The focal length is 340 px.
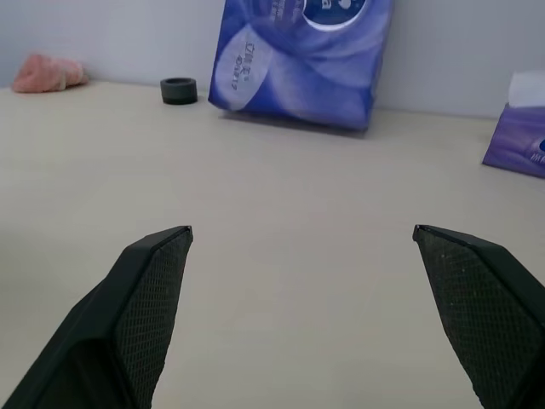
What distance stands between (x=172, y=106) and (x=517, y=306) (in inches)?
23.03

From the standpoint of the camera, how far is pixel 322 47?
17.69 inches

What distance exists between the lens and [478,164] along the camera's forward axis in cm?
40.3

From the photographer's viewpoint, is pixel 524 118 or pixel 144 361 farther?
pixel 524 118

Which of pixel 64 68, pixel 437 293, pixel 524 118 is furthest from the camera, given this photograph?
pixel 64 68

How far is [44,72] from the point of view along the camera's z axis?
24.63 inches

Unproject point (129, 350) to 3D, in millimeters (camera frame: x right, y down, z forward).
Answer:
(-26, 27, 62)

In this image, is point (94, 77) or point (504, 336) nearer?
point (504, 336)

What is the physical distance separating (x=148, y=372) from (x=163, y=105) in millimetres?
578

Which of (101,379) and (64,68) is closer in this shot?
(101,379)

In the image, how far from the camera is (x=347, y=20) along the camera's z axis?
0.441 meters

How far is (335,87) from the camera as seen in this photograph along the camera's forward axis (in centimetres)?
44.3

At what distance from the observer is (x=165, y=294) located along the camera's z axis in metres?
0.081

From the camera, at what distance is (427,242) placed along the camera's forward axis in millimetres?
99

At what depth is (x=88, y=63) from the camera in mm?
707

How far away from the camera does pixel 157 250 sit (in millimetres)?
78

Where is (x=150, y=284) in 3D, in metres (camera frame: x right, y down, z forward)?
(-0.025, 0.017, 0.071)

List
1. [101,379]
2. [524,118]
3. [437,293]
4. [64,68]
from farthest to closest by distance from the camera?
[64,68], [524,118], [437,293], [101,379]

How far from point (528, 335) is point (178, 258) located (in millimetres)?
78

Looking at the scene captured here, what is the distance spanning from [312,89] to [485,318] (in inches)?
16.59

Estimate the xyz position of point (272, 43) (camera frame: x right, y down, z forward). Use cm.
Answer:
(0.5, -22.7, 46.9)
